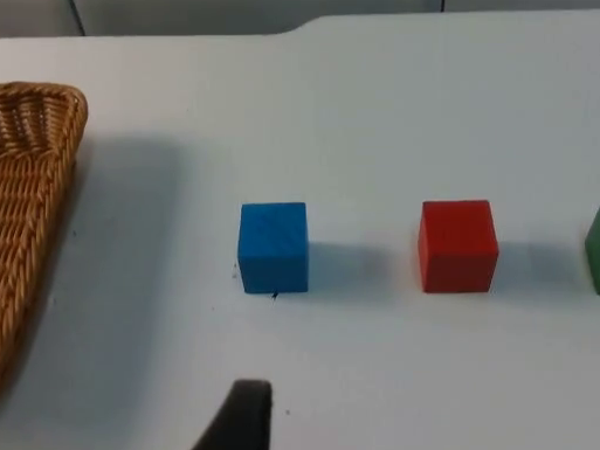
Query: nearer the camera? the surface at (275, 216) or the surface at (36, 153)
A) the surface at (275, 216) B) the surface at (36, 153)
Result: A
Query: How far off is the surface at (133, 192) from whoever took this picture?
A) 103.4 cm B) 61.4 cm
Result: B
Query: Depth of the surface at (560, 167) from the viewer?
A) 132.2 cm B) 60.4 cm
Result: B
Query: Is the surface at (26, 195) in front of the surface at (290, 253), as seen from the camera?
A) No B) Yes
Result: A
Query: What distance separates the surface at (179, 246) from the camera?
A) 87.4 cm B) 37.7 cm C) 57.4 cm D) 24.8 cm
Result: C
